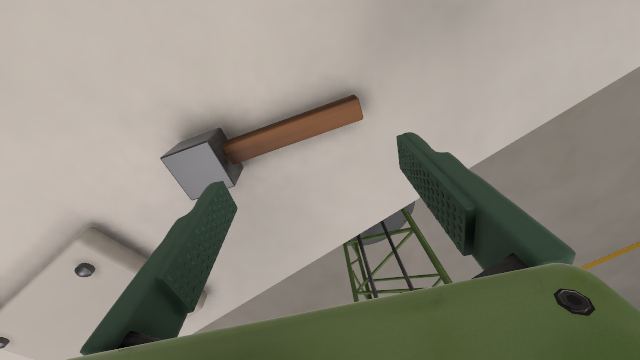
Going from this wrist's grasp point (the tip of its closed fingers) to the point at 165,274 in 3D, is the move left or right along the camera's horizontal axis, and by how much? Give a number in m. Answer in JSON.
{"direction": "left", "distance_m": 0.051}

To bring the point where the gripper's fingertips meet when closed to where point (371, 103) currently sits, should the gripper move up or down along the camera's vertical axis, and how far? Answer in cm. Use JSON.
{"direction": "up", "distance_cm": 9.2}

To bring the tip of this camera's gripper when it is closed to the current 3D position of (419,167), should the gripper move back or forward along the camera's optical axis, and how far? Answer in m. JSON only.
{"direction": "back", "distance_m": 0.038}

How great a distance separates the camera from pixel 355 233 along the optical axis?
0.406 m

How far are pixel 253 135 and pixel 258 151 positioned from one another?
0.020m

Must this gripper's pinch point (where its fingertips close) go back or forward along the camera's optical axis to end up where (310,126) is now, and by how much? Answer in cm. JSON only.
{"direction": "forward", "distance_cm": 13.8}

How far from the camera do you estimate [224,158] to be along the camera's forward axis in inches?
11.23

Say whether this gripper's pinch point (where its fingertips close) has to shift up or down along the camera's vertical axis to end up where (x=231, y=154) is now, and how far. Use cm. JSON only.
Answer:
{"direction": "up", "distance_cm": 2.8}

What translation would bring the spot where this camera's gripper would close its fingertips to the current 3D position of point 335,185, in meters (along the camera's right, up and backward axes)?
(0.028, -0.011, -0.211)

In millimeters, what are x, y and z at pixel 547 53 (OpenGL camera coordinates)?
(269, 149, -285)

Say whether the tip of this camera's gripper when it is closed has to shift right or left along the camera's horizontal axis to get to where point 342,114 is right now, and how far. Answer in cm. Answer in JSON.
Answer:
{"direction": "right", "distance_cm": 3.1}

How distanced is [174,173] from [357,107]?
0.223 m

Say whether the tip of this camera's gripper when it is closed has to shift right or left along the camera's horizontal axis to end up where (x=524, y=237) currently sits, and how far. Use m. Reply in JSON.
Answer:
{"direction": "right", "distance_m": 0.057}

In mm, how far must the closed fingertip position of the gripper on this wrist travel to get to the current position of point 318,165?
193

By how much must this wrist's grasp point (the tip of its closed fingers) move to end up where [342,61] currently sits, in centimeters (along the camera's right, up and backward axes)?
(3.1, 13.2, -13.0)

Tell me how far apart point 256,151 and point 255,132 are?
0.023 metres

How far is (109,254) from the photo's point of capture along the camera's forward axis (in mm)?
357

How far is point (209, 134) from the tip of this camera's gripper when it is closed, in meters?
0.193

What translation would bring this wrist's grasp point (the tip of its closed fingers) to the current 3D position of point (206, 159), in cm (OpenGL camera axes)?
(-12.2, 2.0, -12.5)

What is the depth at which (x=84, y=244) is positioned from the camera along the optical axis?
0.341m
